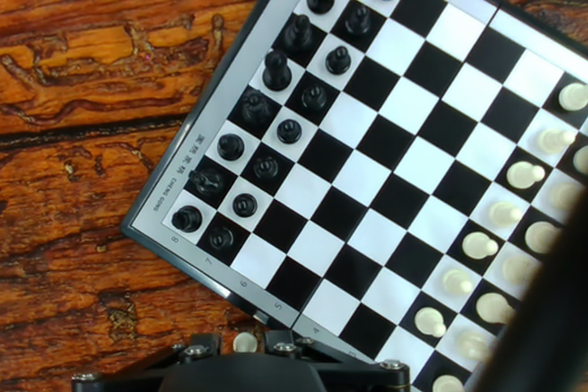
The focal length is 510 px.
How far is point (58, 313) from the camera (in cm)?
30.4
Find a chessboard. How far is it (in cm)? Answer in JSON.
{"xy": [364, 188], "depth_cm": 27.3}
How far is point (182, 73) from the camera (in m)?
0.297
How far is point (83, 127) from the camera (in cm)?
30.2
